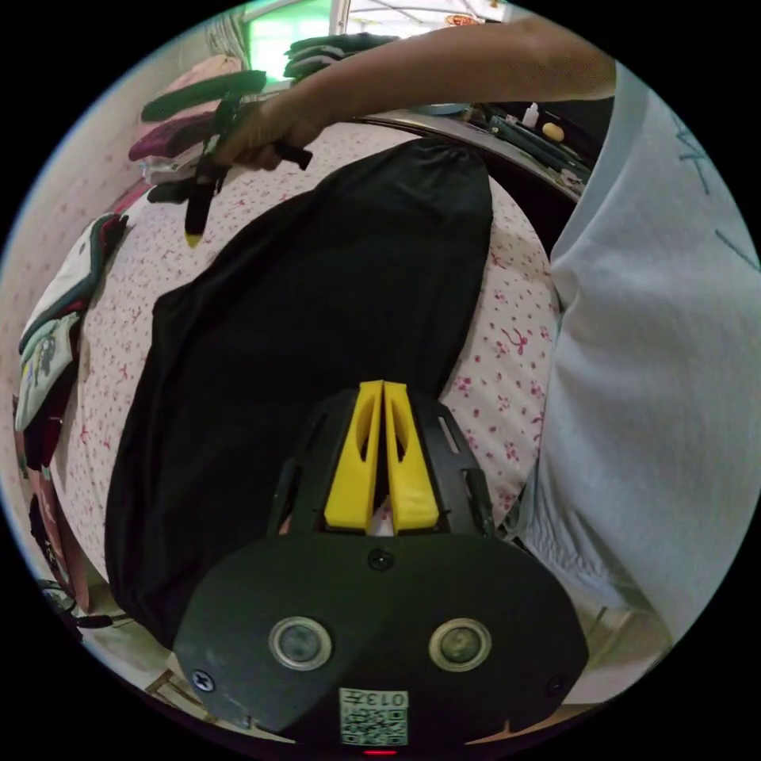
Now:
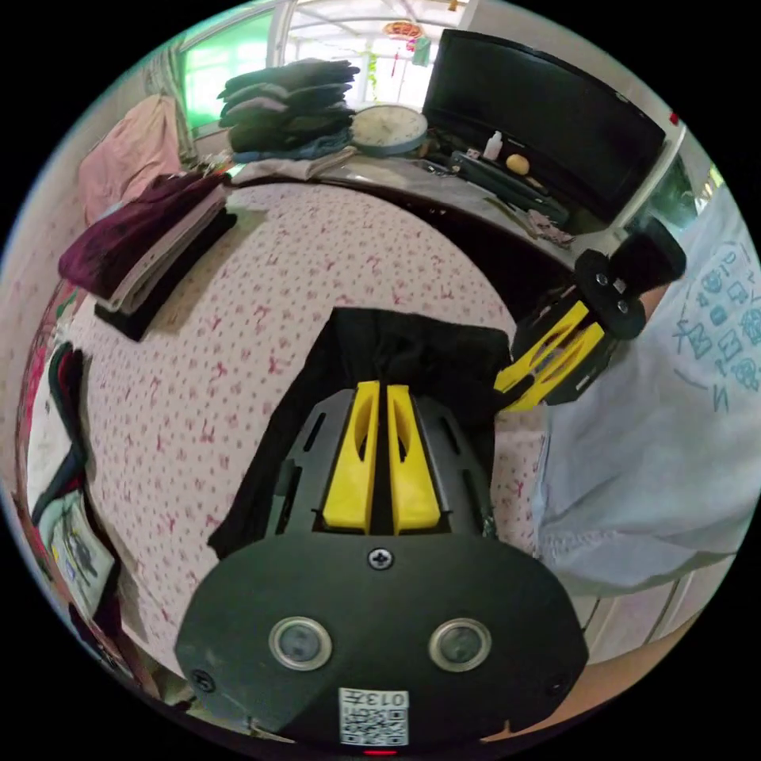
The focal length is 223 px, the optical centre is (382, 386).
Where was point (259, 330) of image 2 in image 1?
[282, 183]
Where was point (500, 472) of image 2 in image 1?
[497, 308]
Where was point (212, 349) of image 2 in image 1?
[239, 195]
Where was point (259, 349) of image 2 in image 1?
[277, 191]
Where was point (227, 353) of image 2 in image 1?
[250, 195]
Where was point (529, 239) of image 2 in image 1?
[556, 185]
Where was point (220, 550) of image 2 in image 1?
[159, 313]
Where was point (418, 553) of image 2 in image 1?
on the gripper
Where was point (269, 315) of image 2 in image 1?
[293, 176]
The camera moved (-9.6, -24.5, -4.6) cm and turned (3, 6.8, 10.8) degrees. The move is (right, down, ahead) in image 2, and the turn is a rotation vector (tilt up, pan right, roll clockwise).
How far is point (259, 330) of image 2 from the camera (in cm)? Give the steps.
In image 1: (282, 183)
Lens distortion: too large to triangulate
Estimated depth ≈ 34.0 cm
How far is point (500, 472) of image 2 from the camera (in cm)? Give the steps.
In image 1: (497, 308)
Lens distortion: too large to triangulate
Estimated depth ≈ 31.4 cm
